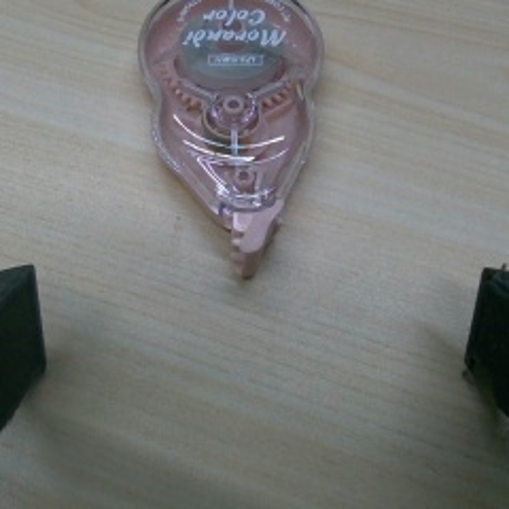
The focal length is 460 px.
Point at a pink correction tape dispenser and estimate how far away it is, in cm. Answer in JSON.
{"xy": [232, 54], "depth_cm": 12.4}
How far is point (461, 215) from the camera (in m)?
0.118
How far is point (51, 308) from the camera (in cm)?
10.6
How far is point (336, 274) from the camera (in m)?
0.110
